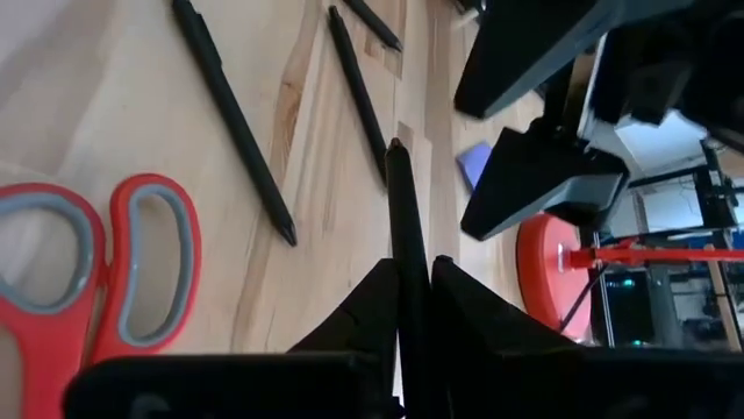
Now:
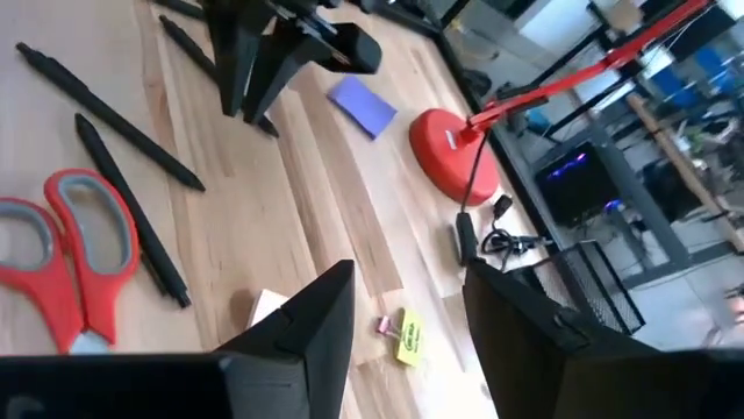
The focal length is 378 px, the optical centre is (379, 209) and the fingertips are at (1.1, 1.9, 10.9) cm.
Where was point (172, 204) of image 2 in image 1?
[252, 250]
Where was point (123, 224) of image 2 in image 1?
[187, 275]
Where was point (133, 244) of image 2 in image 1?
[184, 313]
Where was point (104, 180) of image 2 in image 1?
[188, 203]
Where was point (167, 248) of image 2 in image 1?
[222, 319]
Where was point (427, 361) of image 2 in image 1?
out of view
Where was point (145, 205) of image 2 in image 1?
[221, 243]
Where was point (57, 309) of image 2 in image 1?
[44, 384]
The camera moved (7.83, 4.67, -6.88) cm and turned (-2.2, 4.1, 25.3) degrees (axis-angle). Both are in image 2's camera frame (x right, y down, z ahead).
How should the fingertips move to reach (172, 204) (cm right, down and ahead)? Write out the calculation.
Same point in image 1: (252, 250)
Lens distortion: small
Without the rotation = (252, 250) rotated by (2.2, -4.1, -25.3) degrees = (250, 294)
Parallax in y = 294 − 204 = 90 px
Pixels from centre = 294 − 209 = 85 px
Depth = (focal length × move down − pixels from centre × move ahead) ÷ parallax = (378 × 4.67 − 85 × (-6.88)) ÷ 90 = (1765.26 − (-584.8)) ÷ 90 = 2350.06 ÷ 90 = 26.1 cm
Right of the camera ≈ -14.4 cm
Down from the camera ≈ -0.4 cm
From the fingertips = (right, down, depth) − fingertips = (-14.4, -0.4, 26.1) − (1.1, 1.9, 10.9) = (-15.5, -2.3, 15.2) cm
If I closed now, would that point be between the fingertips? no
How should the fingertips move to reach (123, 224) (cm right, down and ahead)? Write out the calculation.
Same point in image 1: (187, 275)
Lens distortion: small
Without the rotation = (187, 275) rotated by (2.2, -4.1, -25.3) degrees = (200, 346)
Parallax in y = 346 − 224 = 122 px
Pixels from centre = 346 − 209 = 137 px
Depth = (focal length × move down − pixels from centre × move ahead) ÷ parallax = (378 × 4.67 − 137 × (-6.88)) ÷ 122 = (1765.26 − (-942.56)) ÷ 122 = 2707.82 ÷ 122 = 22.2 cm
Right of the camera ≈ -15.2 cm
Down from the camera ≈ 0.9 cm
From the fingertips = (right, down, depth) − fingertips = (-15.2, 0.9, 22.2) − (1.1, 1.9, 10.9) = (-16.3, -1.0, 11.3) cm
If I closed now, would that point be between the fingertips? no
